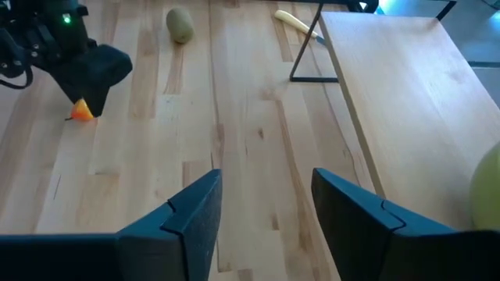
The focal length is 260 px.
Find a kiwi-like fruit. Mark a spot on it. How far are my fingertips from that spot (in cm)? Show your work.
Where the fingertips would meet: at (272, 182), depth ~ 10.9 cm
Kiwi-like fruit: at (180, 20), depth ~ 47.4 cm
Forward = object depth - fingertip depth = 47.4 - 10.9 = 36.5 cm
Right of the fingertips ~ -13.7 cm
Down from the fingertips ~ -23.9 cm
Straight-line distance = sqrt(forward**2 + right**2 + down**2) = sqrt(36.5**2 + (-13.7)**2 + (-23.9)**2) = 45.7 cm
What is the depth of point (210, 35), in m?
0.52
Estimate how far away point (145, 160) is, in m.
0.38
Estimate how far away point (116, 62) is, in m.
0.30
